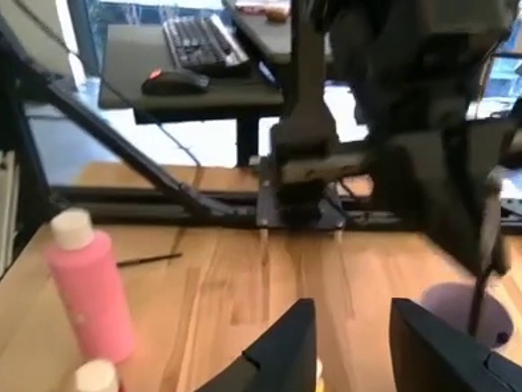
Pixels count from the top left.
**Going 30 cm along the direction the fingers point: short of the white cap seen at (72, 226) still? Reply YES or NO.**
NO

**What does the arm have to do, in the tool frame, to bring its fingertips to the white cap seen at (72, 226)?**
20.3 cm left, then 5.3 cm down, then 22.1 cm forward

